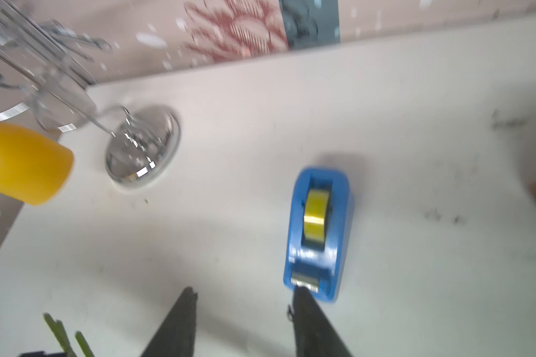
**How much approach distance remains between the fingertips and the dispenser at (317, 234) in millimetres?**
114 millimeters more.

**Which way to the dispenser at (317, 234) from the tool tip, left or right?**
Right for the dispenser at (317, 234).

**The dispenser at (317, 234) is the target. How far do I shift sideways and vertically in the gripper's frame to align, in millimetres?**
Move the gripper 66 millimeters right and 73 millimeters down.

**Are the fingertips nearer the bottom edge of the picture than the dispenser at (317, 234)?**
Yes.

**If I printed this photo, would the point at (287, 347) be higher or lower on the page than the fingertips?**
The point at (287, 347) is lower in the photo.

